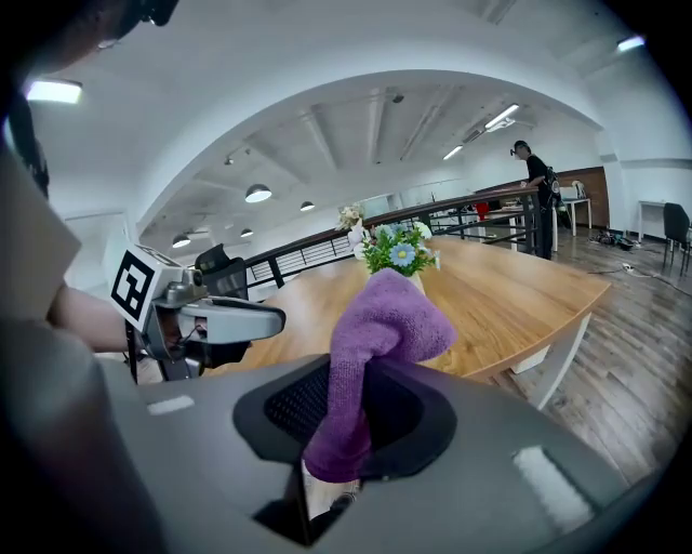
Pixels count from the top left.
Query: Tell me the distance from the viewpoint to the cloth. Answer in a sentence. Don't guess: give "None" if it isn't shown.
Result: It's 9.5 cm away.
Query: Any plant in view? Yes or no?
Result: yes
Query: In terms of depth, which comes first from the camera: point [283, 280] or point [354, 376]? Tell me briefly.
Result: Closer: point [354, 376]
